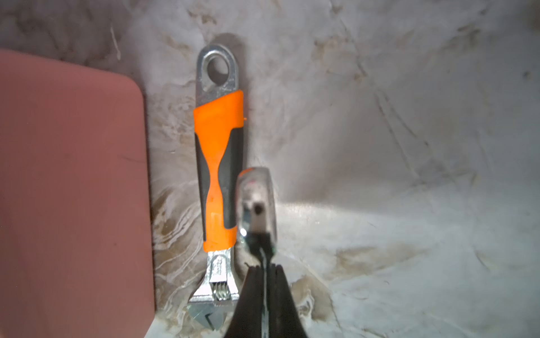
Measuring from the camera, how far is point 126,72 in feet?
0.382

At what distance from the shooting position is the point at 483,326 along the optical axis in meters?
0.127

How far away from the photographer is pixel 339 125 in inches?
4.09

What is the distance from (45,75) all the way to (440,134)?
172 millimetres

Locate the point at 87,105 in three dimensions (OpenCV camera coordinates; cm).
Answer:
(-7.9, -2.6, 8.3)

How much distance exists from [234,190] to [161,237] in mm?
88

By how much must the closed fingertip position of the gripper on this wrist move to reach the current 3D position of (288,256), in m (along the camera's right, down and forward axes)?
(0.016, 0.010, 0.044)

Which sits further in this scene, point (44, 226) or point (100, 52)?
point (100, 52)

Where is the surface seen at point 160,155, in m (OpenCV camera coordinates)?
(-0.074, -0.009, 0.132)

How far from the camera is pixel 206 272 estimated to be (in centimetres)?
14.7

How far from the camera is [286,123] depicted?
10.9cm

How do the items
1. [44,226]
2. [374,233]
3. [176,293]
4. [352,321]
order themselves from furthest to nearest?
[176,293] > [352,321] > [374,233] > [44,226]

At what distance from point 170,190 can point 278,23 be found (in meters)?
0.122

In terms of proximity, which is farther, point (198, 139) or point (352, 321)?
point (352, 321)

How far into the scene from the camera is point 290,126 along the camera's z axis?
10.9 centimetres

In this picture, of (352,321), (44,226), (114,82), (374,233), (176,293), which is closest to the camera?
(44,226)

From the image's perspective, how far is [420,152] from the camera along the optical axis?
3.97 inches

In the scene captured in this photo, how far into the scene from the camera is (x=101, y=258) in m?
0.107

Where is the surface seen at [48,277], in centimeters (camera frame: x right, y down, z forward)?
(-9.3, 4.3, 8.0)

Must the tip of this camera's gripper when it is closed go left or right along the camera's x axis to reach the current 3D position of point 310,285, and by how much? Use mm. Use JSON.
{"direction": "right", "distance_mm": 33}

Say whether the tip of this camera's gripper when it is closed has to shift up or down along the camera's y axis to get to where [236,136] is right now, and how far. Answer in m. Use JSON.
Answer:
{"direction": "up", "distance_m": 0.067}

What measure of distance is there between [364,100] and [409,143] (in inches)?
1.27

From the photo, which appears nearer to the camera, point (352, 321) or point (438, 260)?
point (438, 260)

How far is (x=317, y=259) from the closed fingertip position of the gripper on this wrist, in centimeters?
5.5

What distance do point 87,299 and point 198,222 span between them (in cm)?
6.9

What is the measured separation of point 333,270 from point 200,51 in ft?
0.506

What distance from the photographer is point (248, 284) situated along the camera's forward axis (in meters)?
0.080
